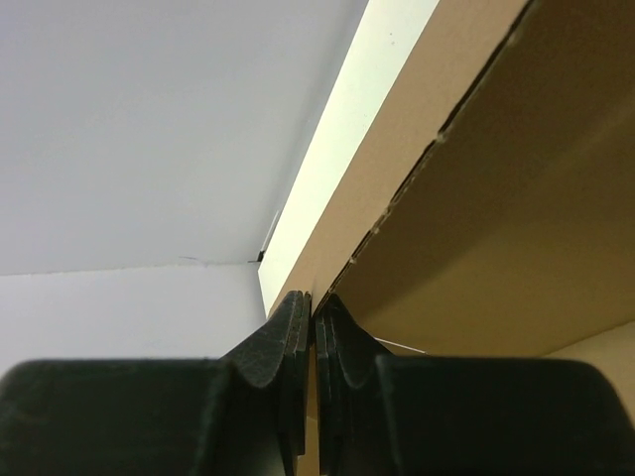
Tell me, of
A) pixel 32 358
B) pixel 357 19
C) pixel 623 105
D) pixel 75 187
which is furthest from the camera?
pixel 32 358

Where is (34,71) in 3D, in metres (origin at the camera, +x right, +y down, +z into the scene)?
(-0.346, -0.203, 0.475)

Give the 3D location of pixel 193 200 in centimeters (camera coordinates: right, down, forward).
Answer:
(-23.6, -7.0, 75.8)

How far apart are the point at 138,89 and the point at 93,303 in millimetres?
518

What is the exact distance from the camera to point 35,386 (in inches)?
1.21

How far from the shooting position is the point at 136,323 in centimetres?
84.3

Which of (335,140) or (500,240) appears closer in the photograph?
(500,240)

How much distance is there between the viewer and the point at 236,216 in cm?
83.8

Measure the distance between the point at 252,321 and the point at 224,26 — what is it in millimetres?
649

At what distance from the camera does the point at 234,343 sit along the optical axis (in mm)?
891

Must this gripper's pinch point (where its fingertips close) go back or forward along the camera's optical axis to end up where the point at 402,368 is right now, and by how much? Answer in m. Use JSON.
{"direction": "back", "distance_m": 0.116}

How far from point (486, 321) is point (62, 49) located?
541mm

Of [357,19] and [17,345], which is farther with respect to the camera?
[17,345]

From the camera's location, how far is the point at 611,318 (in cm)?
21.5

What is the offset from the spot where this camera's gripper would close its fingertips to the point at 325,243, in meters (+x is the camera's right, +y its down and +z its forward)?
(0.007, -0.016, 0.003)

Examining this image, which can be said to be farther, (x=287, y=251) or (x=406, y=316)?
(x=287, y=251)

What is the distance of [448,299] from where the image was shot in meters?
0.200

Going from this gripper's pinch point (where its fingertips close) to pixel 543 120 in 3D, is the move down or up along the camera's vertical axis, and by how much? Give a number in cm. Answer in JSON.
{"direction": "up", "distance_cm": 5.5}

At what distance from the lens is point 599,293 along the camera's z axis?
19.4 centimetres

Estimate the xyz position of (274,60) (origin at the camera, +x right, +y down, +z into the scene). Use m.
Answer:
(-0.058, -0.248, 0.549)

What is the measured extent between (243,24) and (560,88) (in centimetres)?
47.3

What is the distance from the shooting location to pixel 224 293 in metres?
0.953

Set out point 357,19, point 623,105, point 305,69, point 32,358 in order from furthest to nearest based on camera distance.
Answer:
point 32,358
point 305,69
point 357,19
point 623,105

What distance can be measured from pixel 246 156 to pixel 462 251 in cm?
57.7

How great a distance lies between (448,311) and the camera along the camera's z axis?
8.21 inches

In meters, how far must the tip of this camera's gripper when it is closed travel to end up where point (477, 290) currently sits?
0.094

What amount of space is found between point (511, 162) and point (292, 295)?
0.291ft
